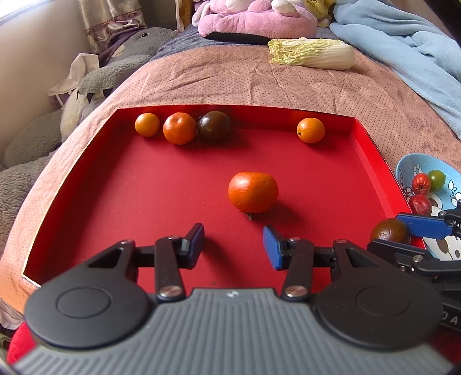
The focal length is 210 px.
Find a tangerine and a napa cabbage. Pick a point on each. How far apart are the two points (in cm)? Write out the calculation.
Tangerine: at (253, 191), depth ≈ 15.6 cm
Napa cabbage: at (312, 53), depth ≈ 39.8 cm
Gap in the image plane ≈ 32.9 cm
Depth gap = 39.8 − 15.6 = 24.2 cm
Distance = √(gap in the image plane² + depth gap²) = √(32.9² + 24.2²) = 40.8 cm
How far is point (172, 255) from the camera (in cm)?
8.8
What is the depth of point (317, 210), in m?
0.191
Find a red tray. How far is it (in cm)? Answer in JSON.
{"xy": [115, 184], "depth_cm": 20.5}
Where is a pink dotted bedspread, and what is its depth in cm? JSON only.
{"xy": [230, 80], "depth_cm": 36.2}
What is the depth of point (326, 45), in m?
0.387
